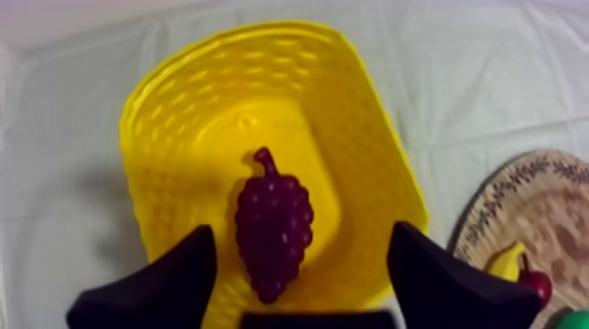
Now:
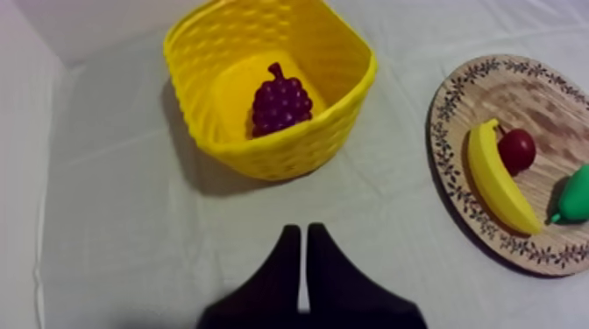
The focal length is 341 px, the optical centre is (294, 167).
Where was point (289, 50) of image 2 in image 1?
[302, 103]
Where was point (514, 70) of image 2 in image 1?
[560, 174]
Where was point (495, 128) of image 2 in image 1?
[519, 257]
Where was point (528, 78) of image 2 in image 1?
[570, 186]
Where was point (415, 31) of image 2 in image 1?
[466, 93]
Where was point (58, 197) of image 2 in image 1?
[16, 250]
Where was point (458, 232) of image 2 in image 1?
out of view
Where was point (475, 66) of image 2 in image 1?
[523, 167]
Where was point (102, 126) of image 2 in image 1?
[55, 166]
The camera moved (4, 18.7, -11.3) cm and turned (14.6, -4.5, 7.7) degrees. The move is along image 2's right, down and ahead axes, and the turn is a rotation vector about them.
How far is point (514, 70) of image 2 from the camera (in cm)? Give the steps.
In image 1: (560, 174)
Lens distortion: too large to triangulate
Depth ≈ 41.1 cm
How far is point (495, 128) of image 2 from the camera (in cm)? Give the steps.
In image 1: (519, 257)
Lens distortion: too large to triangulate
Depth ≈ 37.6 cm
